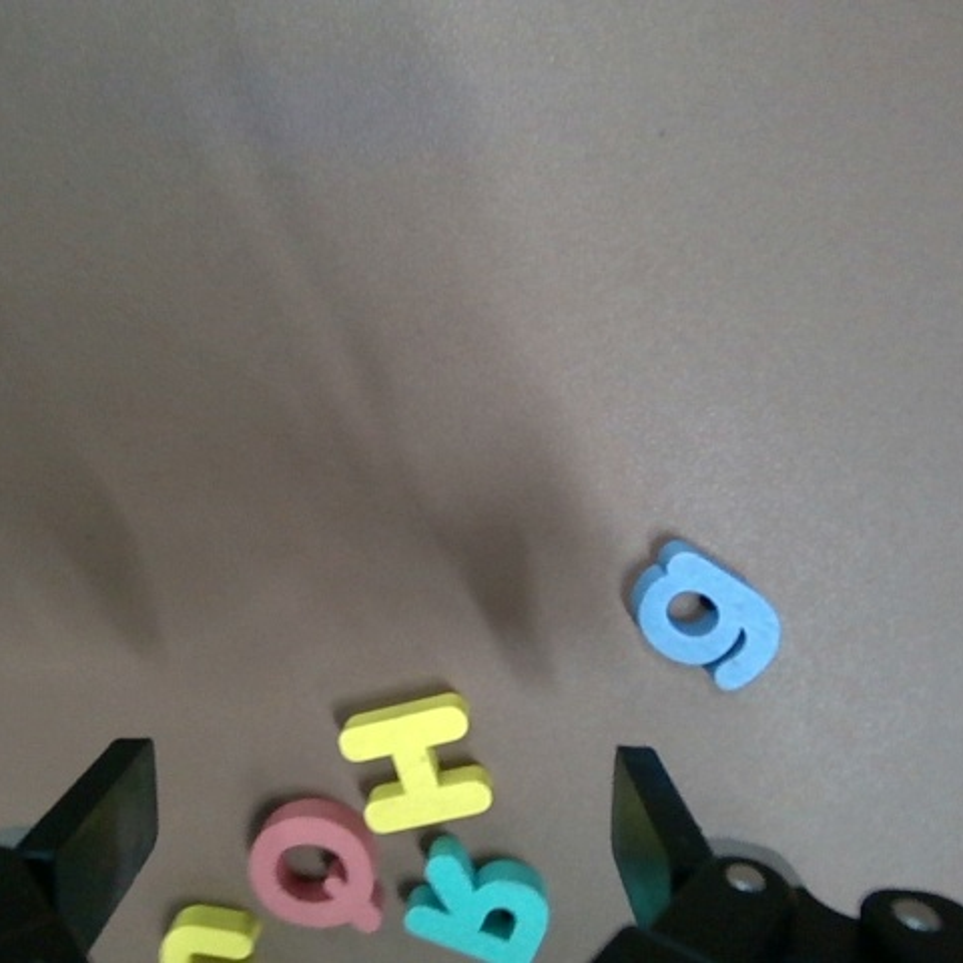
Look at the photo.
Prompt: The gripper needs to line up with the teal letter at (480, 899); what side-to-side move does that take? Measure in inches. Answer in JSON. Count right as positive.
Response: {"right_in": 0.8}

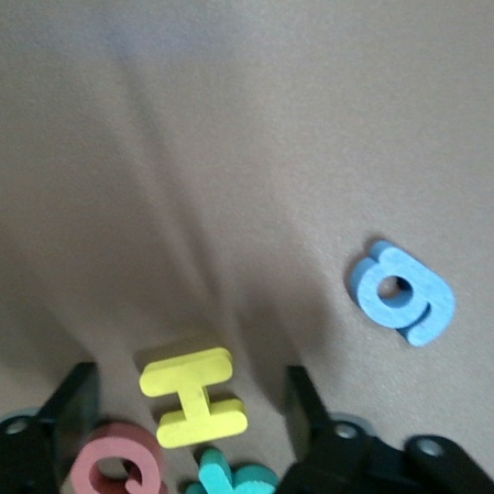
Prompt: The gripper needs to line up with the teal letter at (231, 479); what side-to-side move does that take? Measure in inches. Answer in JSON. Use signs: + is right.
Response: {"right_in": 0.6}

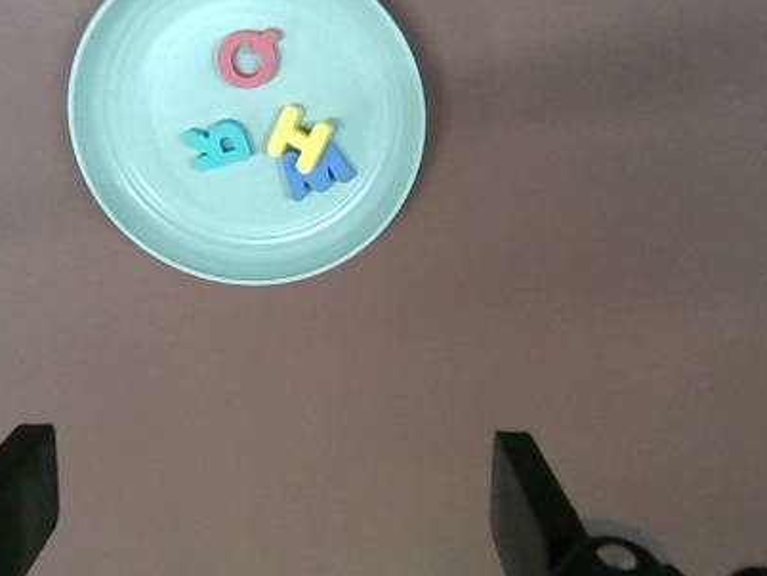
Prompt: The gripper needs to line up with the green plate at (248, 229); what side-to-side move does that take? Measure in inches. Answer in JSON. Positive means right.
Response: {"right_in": -1.4}

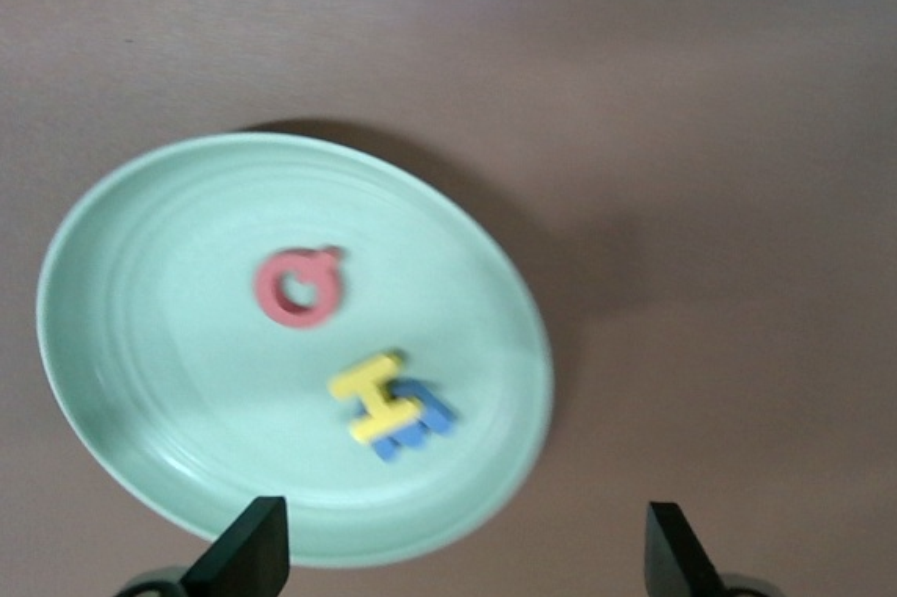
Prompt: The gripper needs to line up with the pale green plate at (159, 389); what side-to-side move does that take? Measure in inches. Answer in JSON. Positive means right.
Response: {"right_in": -5.6}

